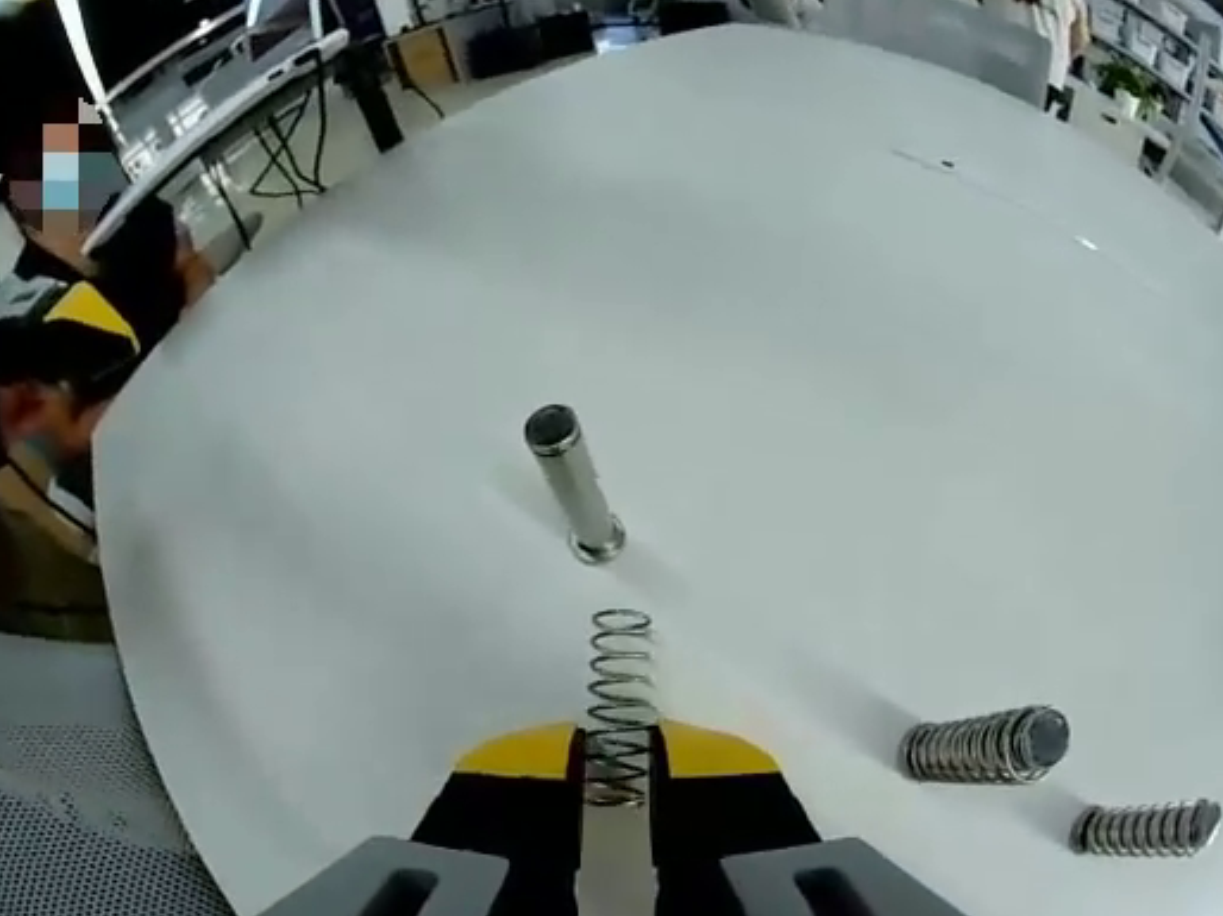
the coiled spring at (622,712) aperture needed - 1.8 cm
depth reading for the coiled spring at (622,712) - 12.5 cm
